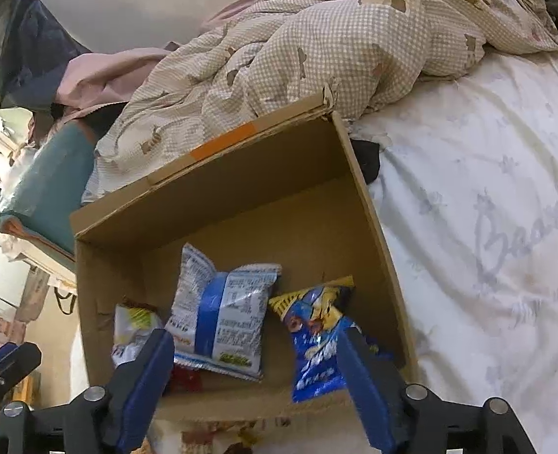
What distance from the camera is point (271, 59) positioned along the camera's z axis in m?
0.406

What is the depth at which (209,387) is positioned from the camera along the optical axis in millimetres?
266

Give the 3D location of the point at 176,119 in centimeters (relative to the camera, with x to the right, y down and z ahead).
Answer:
(-21.5, -23.6, 59.6)

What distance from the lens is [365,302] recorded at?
0.804ft

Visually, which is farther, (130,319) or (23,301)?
(23,301)

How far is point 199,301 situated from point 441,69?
1.431ft

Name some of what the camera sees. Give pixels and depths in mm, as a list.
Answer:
- open cardboard box (227, 184): 255 mm
- rumpled checked duvet (342, 37): 328 mm
- dark blue bag (316, 337): 212 mm
- white-and-blue bag (220, 307): 241 mm
- white sheet (512, 249): 206 mm

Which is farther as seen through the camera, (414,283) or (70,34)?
(70,34)

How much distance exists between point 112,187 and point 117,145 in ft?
0.392

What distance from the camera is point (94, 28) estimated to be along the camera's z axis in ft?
3.603

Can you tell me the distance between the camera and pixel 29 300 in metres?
1.782

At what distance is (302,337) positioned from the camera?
22.2cm

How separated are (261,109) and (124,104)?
24.62 inches

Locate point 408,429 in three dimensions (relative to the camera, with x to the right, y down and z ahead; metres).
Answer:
(0.035, 0.051, 0.060)

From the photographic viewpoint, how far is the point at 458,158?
0.940 feet

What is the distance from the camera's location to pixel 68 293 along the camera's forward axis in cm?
118.0

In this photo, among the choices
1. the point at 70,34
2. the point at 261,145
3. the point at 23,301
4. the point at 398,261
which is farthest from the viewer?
the point at 23,301

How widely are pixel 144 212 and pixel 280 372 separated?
0.191 metres
